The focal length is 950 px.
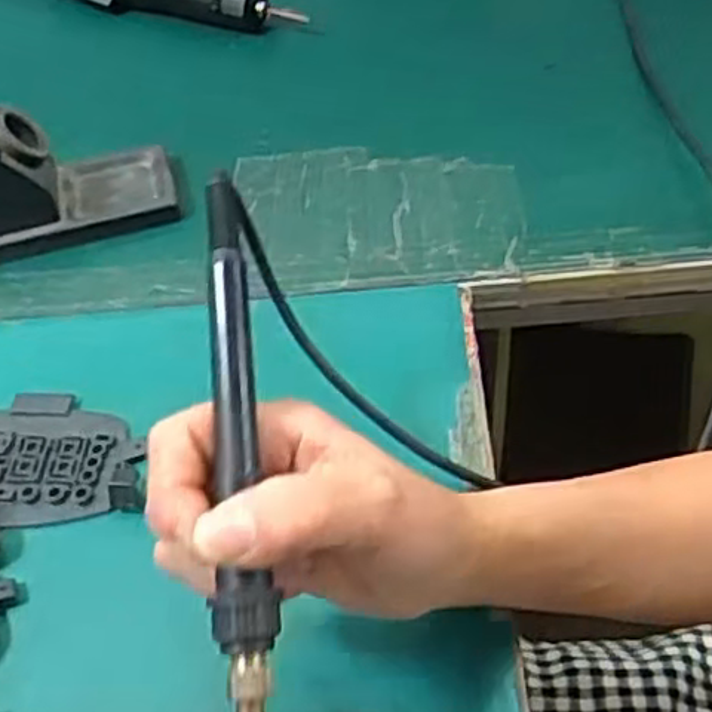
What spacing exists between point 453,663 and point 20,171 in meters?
0.349

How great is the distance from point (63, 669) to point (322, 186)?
30.7 cm

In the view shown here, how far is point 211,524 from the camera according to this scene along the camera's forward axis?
272 mm

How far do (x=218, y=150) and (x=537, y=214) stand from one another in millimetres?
267

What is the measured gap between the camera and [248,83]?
714 millimetres

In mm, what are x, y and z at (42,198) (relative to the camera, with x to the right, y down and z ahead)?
(-172, -88, 533)

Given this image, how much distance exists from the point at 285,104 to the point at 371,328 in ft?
0.881

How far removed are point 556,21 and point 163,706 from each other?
1.761 feet

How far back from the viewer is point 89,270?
54.0 cm

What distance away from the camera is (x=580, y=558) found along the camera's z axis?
345mm

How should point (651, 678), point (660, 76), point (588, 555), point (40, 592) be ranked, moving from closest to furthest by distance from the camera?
point (588, 555)
point (40, 592)
point (651, 678)
point (660, 76)

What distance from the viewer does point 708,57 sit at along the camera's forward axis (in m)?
0.648

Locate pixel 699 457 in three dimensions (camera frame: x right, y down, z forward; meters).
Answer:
(0.148, 0.044, 0.402)

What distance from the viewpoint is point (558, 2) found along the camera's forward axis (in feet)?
2.274

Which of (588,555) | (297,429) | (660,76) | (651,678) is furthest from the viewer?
(660,76)

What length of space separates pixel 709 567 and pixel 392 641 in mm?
127

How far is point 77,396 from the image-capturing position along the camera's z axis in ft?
1.532

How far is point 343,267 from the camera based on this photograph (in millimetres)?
520

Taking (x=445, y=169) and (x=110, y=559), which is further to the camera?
(x=445, y=169)

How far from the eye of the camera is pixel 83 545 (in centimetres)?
41.7

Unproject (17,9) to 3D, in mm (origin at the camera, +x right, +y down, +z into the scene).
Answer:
(-271, -278, 764)

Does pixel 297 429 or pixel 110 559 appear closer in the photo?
pixel 297 429

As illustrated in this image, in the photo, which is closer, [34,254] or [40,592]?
[40,592]
